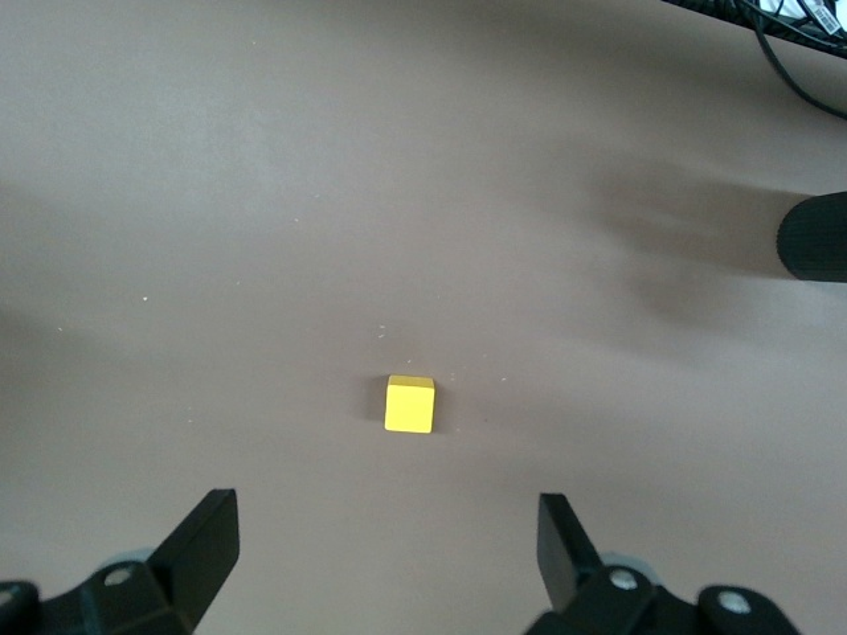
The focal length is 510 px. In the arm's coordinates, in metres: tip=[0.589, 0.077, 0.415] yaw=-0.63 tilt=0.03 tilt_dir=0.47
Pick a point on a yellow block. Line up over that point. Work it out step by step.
Yellow block: pixel (410, 400)
Spot straight below the gripper: (409, 338)
Error right in the picture ≈ 0.001 m
Error up in the picture ≈ -0.060 m
Picture right, in the arm's axes = (cos(yaw), sin(yaw)) = (cos(-0.63), sin(-0.63)) = (0.808, -0.589)
Picture up, in the arm's axes = (-sin(yaw), cos(yaw)) = (0.589, 0.808)
Move = error right · picture right + error up · picture up = 0.001 · (0.808, -0.589) + (-0.060) · (0.589, 0.808) = (-0.035, -0.049) m
Target = tip + move = (0.589, 0.077) + (-0.035, -0.049) = (0.554, 0.028) m
Distance to move = √((-0.035)² + (-0.049)²) = 0.060 m
Already lined up (within 0.02 m)? 0.060 ≥ 0.02, so no
